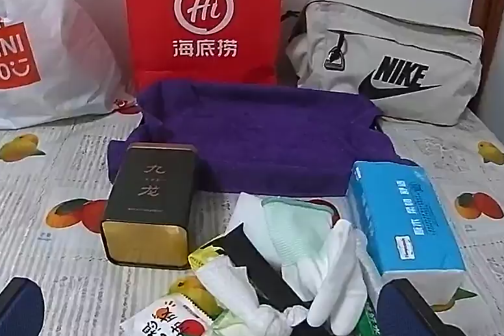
The depth of the blue tissue pack is 34 cm.
The breadth of the dark tea tin is about 8 cm.
The straight-line distance between the mint cloth near 293,227 and the purple towel near 251,132 is 26 cm.
Of the two, the mint cloth and the purple towel, the farther is the purple towel.
The nearer to the camera, of the dark tea tin and the grey Nike pouch, is the dark tea tin.
From where the picture was taken, the white MINISO bag near 17,22 is about 44 cm away.
